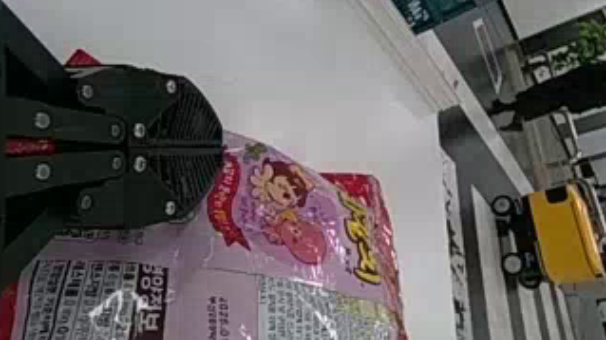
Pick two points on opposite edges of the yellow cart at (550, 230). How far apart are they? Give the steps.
Actual size ≈ 76.5 cm
Opposite edges: (543, 190), (561, 284)
Size in pixels = √((561 − 543)² + (284 − 190)²) = 96 px
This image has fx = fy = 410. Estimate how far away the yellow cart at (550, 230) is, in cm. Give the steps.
Depth = focal length × actual size ÷ size in pixels = 410 × 76.5 ÷ 96 = 326.7 cm
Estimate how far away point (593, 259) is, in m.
3.206
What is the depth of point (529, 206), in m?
3.574
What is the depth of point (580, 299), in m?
6.123
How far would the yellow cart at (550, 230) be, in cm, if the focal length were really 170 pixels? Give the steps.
Depth = focal length × actual size ÷ size in pixels = 170 × 76.5 ÷ 96 = 135.5 cm
